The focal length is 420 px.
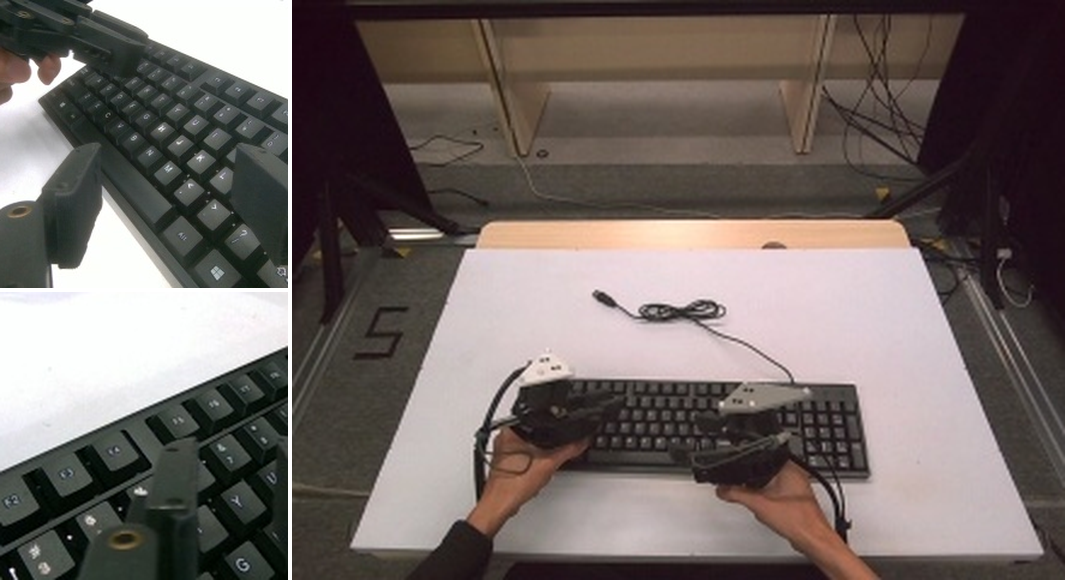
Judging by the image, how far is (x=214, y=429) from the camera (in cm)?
16.9

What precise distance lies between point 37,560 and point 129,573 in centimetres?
7.6

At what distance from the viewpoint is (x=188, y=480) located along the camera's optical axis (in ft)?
0.274

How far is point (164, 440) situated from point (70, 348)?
8.1 centimetres

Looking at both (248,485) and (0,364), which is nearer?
(248,485)

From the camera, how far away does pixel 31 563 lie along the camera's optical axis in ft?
0.420

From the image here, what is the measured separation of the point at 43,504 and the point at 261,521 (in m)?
0.077

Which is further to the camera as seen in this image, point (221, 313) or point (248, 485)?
point (221, 313)

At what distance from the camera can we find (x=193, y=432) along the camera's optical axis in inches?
6.45

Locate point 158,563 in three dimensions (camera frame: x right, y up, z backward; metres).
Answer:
(0.002, -0.019, -0.063)

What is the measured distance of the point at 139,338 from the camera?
8.89 inches

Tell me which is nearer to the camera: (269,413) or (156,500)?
(156,500)

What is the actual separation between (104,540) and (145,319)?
0.185 m

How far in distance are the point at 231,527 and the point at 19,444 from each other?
0.092m

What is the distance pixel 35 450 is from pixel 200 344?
10.7 centimetres

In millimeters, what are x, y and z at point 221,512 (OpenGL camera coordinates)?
(28, -27, -148)

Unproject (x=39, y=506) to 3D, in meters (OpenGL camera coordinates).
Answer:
(-0.033, -0.023, -0.141)

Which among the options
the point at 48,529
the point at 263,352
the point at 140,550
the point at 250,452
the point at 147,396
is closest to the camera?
the point at 140,550

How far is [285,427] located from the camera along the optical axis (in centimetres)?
17.3

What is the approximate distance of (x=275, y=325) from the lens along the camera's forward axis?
0.250 metres

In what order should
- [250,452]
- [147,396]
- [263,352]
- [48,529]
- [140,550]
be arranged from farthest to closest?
[263,352], [147,396], [250,452], [48,529], [140,550]

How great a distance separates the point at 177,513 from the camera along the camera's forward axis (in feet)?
0.240

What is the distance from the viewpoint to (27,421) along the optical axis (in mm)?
186
